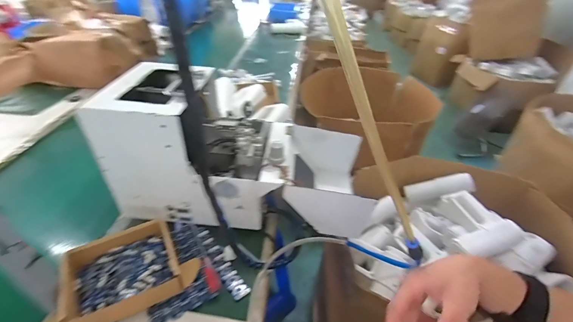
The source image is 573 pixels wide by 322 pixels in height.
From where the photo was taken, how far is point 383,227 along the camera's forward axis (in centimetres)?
85.5

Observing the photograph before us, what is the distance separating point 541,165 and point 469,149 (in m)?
1.073

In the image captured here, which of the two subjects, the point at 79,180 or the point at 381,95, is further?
the point at 381,95

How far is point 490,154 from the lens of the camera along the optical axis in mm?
2209

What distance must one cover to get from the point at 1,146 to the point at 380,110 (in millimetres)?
2001

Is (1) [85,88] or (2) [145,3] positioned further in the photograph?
(2) [145,3]

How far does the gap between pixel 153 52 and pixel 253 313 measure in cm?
129.0

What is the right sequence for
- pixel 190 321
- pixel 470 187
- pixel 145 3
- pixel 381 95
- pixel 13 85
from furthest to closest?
pixel 381 95 > pixel 145 3 > pixel 13 85 > pixel 470 187 > pixel 190 321

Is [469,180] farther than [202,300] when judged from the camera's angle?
Yes

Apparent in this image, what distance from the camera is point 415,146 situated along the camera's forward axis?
1298 mm

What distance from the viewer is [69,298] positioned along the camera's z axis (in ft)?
1.433

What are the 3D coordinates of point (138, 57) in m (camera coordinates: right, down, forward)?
(-0.633, -0.444, 1.201)

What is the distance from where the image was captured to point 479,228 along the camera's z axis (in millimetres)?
749

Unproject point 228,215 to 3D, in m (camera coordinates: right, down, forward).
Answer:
(-0.119, 0.112, 0.578)

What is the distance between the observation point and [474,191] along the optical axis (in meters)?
0.961

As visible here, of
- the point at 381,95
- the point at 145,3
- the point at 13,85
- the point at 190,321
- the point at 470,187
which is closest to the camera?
the point at 190,321

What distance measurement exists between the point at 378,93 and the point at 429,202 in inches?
44.56

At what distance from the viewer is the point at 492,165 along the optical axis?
222.5 centimetres

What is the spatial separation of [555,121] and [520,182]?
1017 millimetres

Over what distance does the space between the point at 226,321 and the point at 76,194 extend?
2.867ft

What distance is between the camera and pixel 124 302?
0.456 metres

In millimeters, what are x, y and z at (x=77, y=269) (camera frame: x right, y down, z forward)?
(-370, 192, 497)

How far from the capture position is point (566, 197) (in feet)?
3.918
